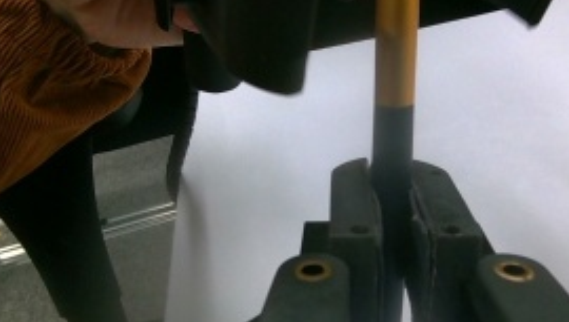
(1) Between pixel (182, 310) and pixel (133, 247), which is nearer the lens?
Solution: Pixel (182, 310)
(2) Is pixel (462, 266) more distant from the camera than 4 inches?
Solution: No
(3) Distance of pixel (466, 161) relative to pixel (329, 148)?
Solution: 4.0 inches
(4) What's the range from the camera to pixel (329, 148)?
Solution: 13.8 inches
(5) Estimate depth: pixel (540, 99).
Solution: 13.4 inches
(6) Next, the distance between pixel (268, 213) and pixel (462, 266).
Solution: 9.4 inches
(7) Depth of pixel (466, 161) from the viewer?
Solution: 11.9 inches
